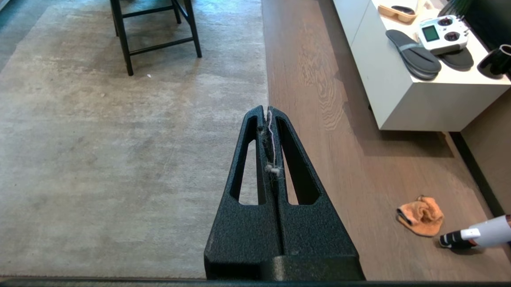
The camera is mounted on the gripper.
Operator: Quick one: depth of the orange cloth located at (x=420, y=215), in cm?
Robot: 112 centimeters.
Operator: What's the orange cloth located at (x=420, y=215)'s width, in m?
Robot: 0.14 meters.
